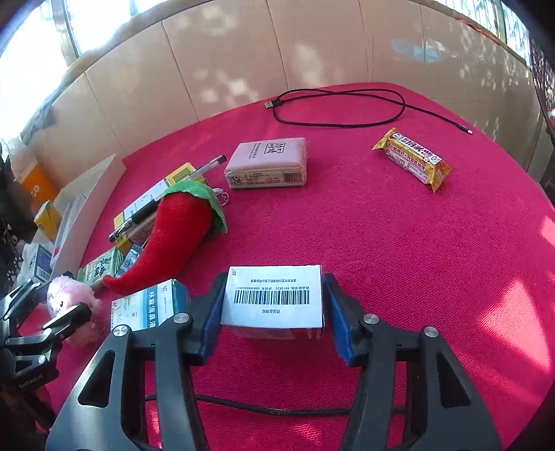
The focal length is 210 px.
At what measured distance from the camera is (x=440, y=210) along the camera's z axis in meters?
0.140

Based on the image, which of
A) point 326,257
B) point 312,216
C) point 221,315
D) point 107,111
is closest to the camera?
point 221,315

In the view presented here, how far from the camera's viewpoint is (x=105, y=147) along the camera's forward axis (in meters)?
0.362

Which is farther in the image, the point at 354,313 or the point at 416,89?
the point at 416,89

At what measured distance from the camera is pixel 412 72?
35.3cm

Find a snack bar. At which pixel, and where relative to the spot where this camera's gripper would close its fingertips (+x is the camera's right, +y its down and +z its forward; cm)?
[413, 160], offset (12.7, -9.8, 3.2)

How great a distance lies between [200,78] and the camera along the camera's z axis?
0.326 metres

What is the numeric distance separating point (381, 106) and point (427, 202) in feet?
0.717

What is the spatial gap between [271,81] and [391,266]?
1.333ft

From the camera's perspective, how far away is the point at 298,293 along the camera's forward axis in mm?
95

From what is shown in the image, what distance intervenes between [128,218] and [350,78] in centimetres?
48.8

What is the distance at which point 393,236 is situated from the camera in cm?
13.9

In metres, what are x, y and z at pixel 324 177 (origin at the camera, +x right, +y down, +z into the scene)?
(0.046, -0.046, 0.193)

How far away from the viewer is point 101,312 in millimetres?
149

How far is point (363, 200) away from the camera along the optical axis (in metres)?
0.166

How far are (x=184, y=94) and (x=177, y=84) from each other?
28mm

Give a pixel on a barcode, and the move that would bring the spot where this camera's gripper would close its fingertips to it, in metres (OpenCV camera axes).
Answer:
(272, 298), offset (-0.002, -0.003, -0.033)

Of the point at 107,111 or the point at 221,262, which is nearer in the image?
the point at 221,262

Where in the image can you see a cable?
[340,125]

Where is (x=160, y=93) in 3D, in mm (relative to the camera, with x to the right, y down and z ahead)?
(-229, -268, 323)

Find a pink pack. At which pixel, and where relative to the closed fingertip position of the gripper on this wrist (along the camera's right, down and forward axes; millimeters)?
[267, 163], offset (-7, -91, 52)
